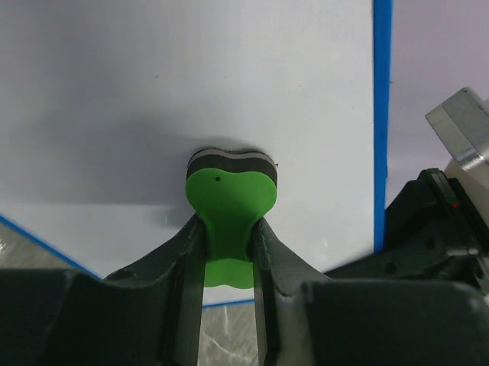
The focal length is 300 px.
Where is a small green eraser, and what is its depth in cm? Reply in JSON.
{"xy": [230, 187], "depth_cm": 12.2}
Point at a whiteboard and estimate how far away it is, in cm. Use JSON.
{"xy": [118, 87], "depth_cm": 11.5}
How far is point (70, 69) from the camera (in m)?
0.111
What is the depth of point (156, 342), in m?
0.063
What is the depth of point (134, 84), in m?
0.114
